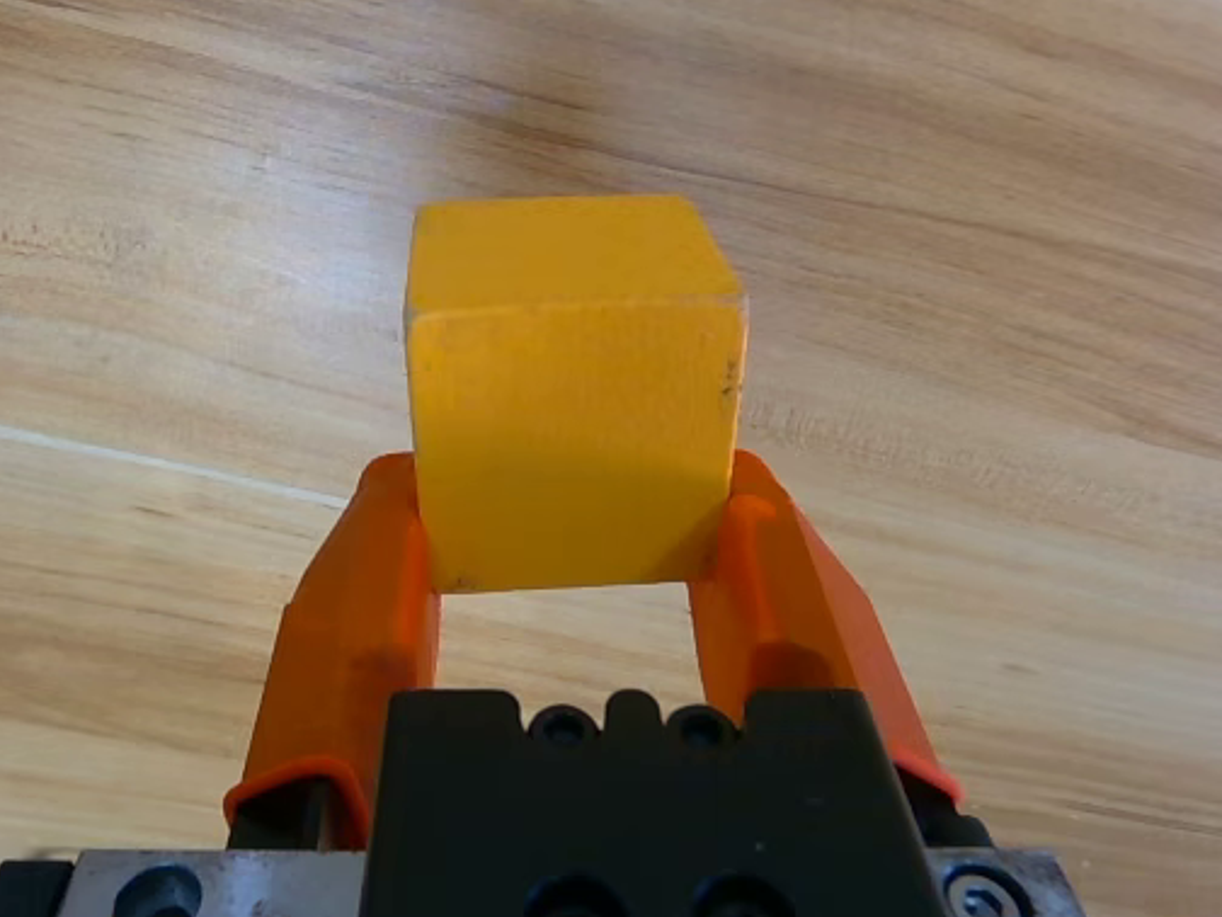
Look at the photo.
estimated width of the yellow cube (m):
0.040
